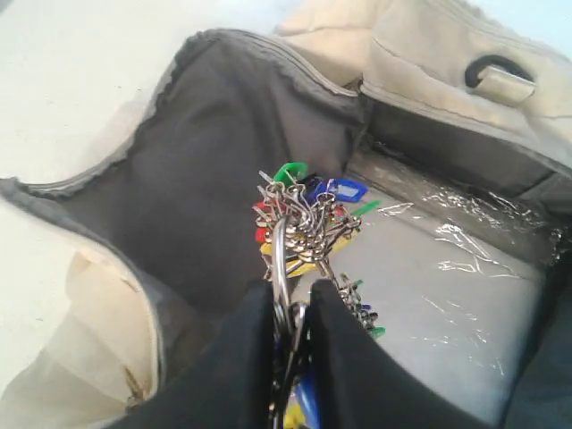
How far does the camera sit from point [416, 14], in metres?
0.32

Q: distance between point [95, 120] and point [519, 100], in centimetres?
42

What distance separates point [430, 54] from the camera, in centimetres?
31

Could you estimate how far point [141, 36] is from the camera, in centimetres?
54

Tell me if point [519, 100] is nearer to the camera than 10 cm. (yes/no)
no

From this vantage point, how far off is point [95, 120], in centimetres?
49

